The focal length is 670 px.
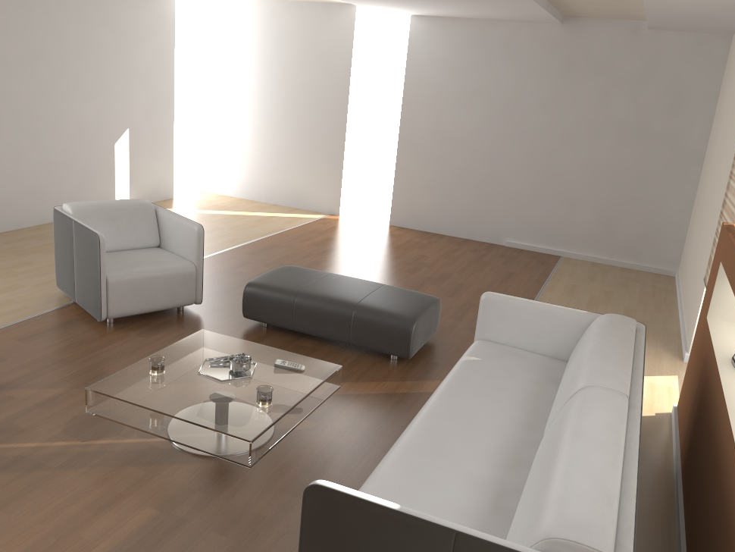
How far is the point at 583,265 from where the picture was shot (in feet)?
24.4

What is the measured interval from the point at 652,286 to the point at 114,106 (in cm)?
616

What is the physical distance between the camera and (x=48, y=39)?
6625 millimetres

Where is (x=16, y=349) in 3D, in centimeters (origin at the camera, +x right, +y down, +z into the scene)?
(-215, 45, 412)

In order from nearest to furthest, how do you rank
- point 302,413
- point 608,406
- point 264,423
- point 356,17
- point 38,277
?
point 608,406, point 264,423, point 302,413, point 38,277, point 356,17

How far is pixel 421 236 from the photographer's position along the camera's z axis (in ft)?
26.4

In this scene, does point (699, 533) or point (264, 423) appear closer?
point (699, 533)

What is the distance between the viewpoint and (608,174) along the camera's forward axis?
24.2 ft

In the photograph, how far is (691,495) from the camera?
9.55 ft

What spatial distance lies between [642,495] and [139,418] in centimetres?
241

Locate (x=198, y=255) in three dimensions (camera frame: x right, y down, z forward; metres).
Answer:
(-1.22, -0.15, 4.86)

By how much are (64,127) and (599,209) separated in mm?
5841

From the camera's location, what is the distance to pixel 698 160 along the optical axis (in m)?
7.01

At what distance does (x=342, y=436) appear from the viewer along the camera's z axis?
11.5 feet

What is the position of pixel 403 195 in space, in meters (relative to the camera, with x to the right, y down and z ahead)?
(0.45, -1.01, 8.37)

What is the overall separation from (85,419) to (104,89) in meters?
5.10

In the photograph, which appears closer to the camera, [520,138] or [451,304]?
[451,304]

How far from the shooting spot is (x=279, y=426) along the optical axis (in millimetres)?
3031

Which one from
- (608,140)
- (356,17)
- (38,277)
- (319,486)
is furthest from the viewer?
(356,17)

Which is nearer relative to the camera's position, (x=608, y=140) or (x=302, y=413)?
(x=302, y=413)

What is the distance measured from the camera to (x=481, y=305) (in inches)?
154

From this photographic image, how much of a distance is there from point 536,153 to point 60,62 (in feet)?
16.9

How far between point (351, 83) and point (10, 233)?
13.8ft
